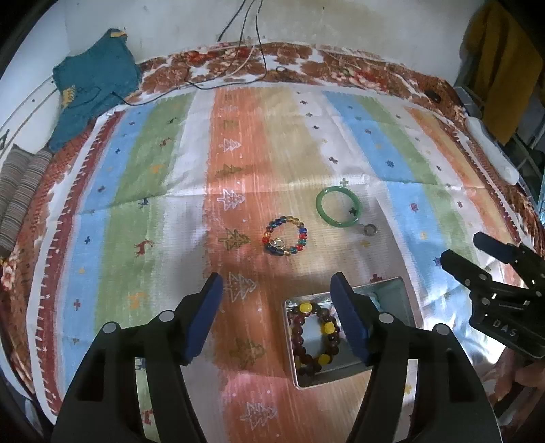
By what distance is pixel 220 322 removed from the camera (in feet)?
0.71

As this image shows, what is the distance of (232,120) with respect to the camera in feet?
1.37

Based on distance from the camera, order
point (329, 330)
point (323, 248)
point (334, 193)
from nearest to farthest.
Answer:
point (329, 330), point (323, 248), point (334, 193)

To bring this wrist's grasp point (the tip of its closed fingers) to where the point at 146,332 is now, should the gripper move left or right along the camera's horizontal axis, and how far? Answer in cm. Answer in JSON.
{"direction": "left", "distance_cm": 5.1}

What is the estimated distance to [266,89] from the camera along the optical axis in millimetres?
511

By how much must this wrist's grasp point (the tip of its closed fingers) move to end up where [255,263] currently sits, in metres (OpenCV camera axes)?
(-0.027, 0.016, 0.136)

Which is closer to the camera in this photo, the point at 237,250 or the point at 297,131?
the point at 237,250

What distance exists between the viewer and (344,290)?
0.320 ft

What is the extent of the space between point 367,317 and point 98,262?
356 millimetres

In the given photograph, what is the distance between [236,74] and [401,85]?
697 mm

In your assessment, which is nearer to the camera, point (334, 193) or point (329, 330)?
point (329, 330)

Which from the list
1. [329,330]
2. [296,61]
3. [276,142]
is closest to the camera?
[329,330]

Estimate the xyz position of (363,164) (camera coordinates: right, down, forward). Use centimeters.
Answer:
(17.5, -12.0, 38.0)

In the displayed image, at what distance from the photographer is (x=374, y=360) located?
0.06 meters

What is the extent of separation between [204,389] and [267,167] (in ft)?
1.13

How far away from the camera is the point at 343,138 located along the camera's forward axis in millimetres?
418

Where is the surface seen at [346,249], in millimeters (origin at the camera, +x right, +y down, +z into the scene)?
(102, 36, 292)

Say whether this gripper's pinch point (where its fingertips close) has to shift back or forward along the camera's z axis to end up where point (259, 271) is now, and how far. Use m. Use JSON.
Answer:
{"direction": "forward", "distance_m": 0.132}

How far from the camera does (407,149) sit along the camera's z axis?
1.428 feet

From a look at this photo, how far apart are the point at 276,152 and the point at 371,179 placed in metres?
0.19

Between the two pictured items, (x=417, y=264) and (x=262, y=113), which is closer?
(x=417, y=264)

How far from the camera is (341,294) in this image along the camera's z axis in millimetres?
101

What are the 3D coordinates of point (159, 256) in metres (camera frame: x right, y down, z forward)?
(-0.161, 0.043, 0.255)

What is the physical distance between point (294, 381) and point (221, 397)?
0.10 metres

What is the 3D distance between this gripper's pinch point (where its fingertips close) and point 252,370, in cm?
14.5

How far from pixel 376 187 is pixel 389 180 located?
0.159 feet

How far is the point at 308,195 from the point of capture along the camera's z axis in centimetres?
33.1
